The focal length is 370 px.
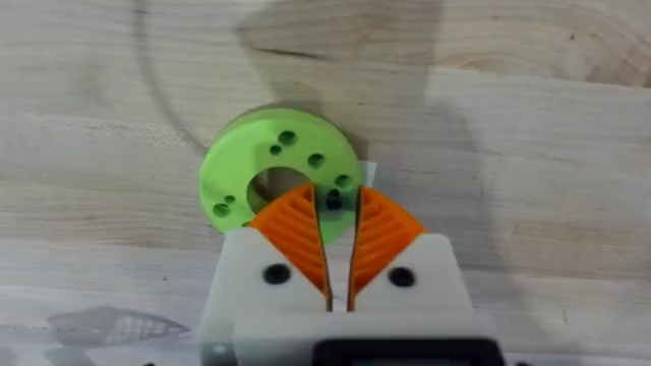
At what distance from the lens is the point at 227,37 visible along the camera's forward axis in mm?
180

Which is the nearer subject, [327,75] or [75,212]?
[327,75]

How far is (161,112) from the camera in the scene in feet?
0.66

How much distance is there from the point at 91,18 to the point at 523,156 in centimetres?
23.7

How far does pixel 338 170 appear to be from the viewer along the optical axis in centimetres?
20.6

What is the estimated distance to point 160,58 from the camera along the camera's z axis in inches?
7.28

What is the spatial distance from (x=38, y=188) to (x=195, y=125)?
0.361ft

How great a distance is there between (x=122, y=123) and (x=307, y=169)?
0.343 feet

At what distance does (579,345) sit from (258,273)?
30.5cm

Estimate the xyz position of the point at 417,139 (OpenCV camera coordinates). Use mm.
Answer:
(49, -21, 209)

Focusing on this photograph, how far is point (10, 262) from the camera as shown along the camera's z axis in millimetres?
254

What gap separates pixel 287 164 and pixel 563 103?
0.495 feet

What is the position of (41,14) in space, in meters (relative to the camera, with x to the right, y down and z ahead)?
(-0.135, -0.077, 0.174)

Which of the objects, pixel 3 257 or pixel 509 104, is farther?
pixel 3 257

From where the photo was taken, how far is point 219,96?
0.20 metres

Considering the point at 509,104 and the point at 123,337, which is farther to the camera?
the point at 123,337

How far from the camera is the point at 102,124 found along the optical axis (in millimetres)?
203

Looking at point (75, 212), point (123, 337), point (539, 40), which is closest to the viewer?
point (539, 40)

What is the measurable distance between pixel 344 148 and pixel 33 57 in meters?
0.16

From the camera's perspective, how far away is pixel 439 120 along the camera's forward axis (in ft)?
0.67

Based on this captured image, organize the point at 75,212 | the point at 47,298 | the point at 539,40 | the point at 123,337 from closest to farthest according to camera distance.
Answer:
the point at 539,40, the point at 75,212, the point at 47,298, the point at 123,337

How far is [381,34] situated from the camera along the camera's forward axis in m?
0.18

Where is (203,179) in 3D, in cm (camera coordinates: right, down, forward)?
(-6.8, 0.1, 20.0)
